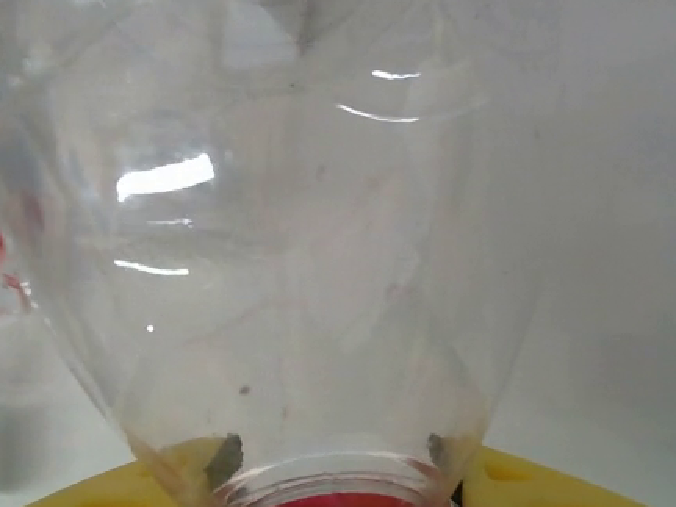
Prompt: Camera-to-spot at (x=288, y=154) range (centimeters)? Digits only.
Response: 19.1

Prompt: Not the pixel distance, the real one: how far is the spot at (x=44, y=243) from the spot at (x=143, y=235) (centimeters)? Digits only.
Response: 4.8

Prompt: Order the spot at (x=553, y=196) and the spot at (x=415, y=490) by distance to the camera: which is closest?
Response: spot at (x=415, y=490)

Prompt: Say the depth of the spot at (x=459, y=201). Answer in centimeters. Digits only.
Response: 17.2

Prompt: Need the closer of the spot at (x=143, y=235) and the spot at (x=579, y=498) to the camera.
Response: spot at (x=579, y=498)

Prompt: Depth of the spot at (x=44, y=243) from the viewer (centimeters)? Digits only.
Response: 22.3

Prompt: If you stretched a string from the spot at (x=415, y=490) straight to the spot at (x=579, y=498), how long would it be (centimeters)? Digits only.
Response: 1.9

